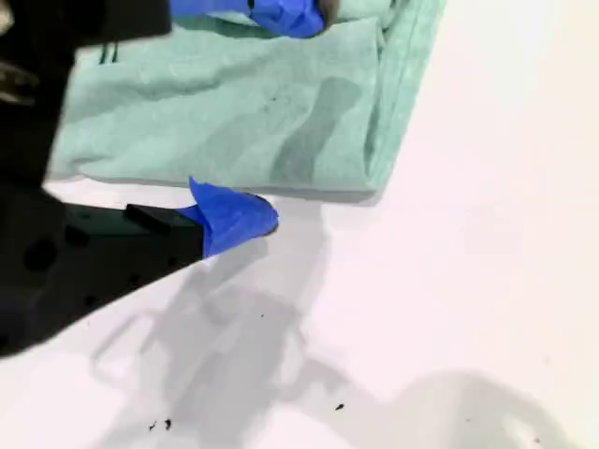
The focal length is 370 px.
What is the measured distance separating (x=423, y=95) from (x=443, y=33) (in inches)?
0.97

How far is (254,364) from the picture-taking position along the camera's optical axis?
0.349 feet

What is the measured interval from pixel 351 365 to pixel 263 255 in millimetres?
42

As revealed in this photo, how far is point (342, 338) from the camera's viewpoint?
10.2cm

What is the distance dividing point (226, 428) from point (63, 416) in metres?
0.059

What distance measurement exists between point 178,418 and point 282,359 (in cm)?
3.6

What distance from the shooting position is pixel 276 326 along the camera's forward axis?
10.8 centimetres

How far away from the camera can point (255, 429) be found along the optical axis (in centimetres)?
10.0

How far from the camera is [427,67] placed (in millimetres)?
121

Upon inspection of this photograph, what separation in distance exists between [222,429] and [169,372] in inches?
0.95

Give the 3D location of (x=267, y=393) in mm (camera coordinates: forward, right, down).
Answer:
(103, -10, 46)

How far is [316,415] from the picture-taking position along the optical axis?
0.097m

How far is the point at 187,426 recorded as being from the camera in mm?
106

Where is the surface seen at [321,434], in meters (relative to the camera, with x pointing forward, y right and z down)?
(0.095, 0.005, 0.054)

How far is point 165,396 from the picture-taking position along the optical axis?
111 mm

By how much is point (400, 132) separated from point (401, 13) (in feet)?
0.137

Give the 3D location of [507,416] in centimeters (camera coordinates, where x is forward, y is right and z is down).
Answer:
(8.6, 4.8, 4.4)

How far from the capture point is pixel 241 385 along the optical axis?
0.105 metres
